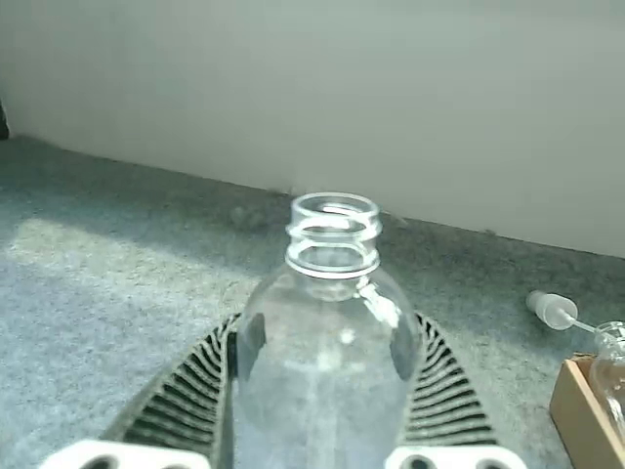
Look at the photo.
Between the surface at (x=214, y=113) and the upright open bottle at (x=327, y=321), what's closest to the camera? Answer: upright open bottle at (x=327, y=321)
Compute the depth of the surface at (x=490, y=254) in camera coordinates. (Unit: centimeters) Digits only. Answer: 41.9
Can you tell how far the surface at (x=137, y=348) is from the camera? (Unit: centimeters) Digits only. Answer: 30.2
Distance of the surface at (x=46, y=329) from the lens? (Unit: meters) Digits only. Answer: 0.314
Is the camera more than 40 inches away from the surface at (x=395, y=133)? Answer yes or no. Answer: no
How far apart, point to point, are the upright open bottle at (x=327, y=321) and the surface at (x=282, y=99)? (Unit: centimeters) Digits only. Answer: 40.2
